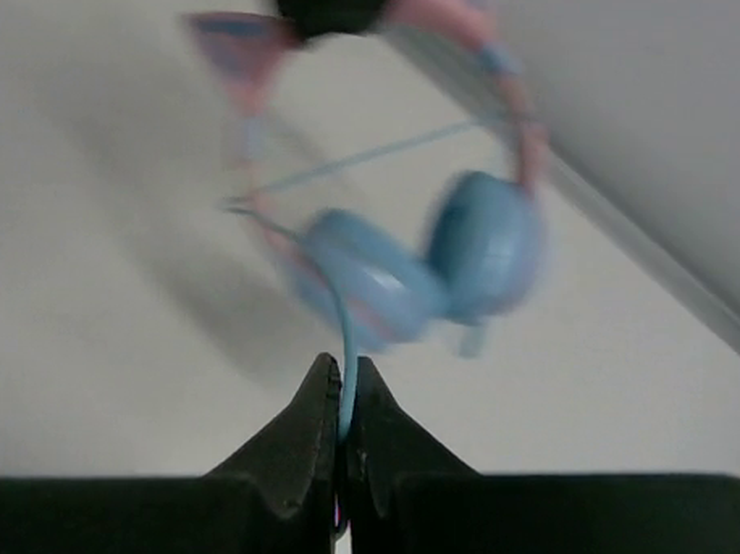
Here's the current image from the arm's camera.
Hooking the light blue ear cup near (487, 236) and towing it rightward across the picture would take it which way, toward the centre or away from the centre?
Away from the centre.
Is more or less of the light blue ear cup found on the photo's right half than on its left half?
More.
